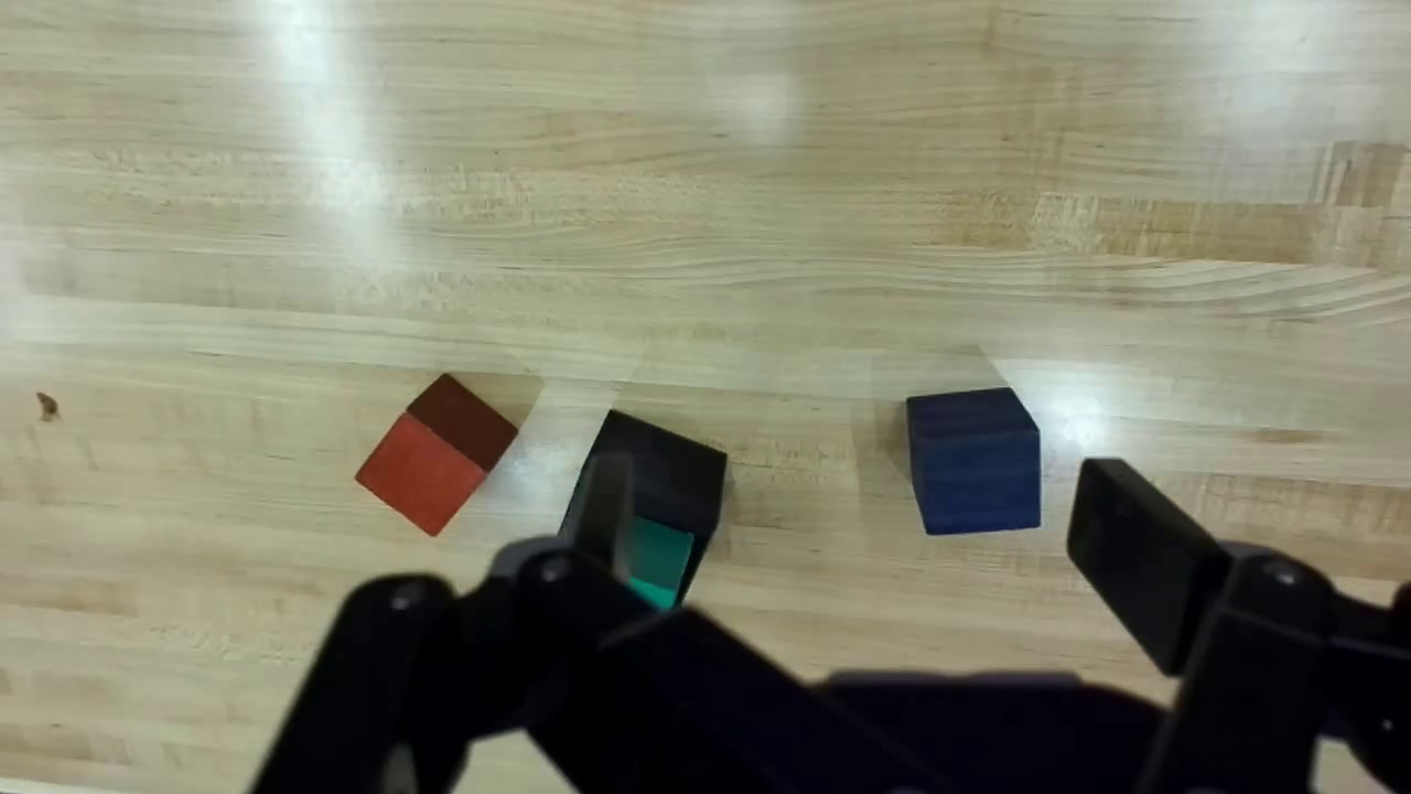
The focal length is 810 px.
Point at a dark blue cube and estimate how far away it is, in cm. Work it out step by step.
Pixel: (972, 431)
Edges: (969, 392), (982, 530)
Span in pixels = sqrt((982 - 969)^2 + (530 - 392)^2) = 139 px
Physical span ≈ 6.6 cm
Depth = focal length * physical span / span in pixels = 810 * 6.6 / 139 = 38.5 cm
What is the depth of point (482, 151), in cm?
37.8
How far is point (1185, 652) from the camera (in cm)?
12.6
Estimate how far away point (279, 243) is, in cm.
40.6
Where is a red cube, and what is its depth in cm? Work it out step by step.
Pixel: (433, 459)
Edges: (395, 509), (479, 399)
Span in pixels = sqrt((479 - 395)^2 + (509 - 399)^2) = 138 px
Physical span ≈ 6.8 cm
Depth = focal length * physical span / span in pixels = 810 * 6.8 / 138 = 39.9 cm
